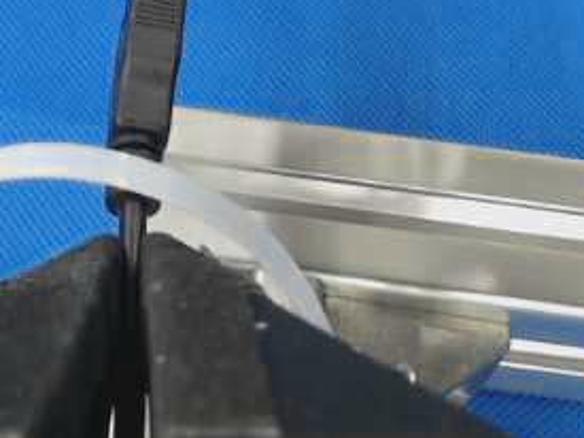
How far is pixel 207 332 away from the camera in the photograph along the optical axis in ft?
0.352

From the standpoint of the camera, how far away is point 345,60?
0.776ft

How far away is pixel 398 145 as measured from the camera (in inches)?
7.77

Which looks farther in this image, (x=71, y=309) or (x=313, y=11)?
(x=313, y=11)

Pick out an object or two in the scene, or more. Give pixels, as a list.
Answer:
- wire (149, 43)

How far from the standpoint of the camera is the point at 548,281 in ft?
0.627

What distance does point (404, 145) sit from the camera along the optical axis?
0.197 meters

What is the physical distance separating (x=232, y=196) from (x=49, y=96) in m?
0.051

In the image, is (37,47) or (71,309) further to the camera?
(37,47)

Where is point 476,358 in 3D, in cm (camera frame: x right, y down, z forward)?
(2.5, 1.9, 19.0)

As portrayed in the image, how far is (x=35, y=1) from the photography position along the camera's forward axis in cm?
23.7

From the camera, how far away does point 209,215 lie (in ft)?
0.531

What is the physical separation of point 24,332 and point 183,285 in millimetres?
20

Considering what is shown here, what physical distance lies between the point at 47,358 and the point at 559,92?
0.155 meters

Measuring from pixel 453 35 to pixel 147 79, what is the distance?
0.091 meters

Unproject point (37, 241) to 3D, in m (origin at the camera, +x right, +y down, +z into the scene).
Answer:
(-0.040, 0.004, 0.214)

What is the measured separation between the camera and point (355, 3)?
0.797 ft
